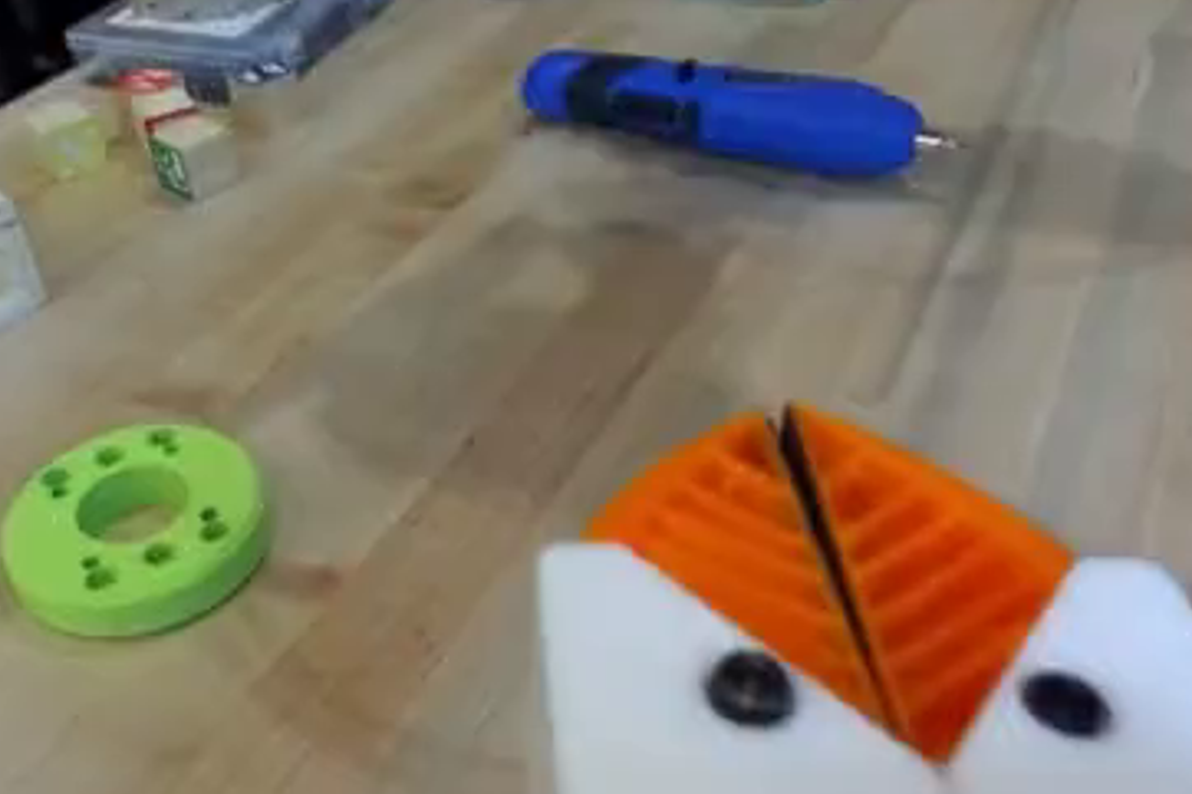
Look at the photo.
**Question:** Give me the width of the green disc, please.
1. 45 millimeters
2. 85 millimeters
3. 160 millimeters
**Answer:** 2

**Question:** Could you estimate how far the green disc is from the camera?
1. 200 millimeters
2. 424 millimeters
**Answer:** 2

